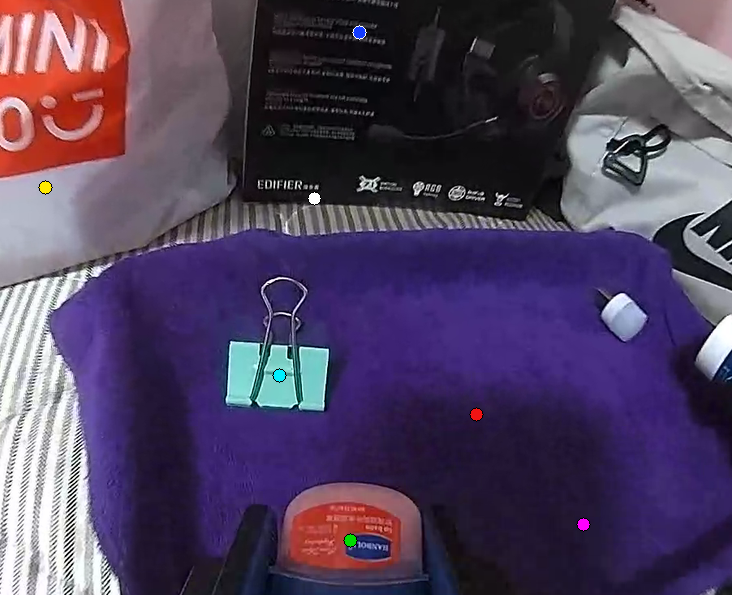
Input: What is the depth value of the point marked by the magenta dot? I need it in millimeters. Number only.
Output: 186
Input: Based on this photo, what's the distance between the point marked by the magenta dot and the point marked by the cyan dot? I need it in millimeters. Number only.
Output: 147
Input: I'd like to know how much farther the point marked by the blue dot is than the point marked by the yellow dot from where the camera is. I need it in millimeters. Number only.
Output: 61
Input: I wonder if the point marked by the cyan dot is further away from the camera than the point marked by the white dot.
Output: nope
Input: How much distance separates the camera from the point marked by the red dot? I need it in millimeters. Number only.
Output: 220
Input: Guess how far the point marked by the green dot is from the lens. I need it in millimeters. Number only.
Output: 97
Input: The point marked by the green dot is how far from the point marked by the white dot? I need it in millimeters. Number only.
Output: 260
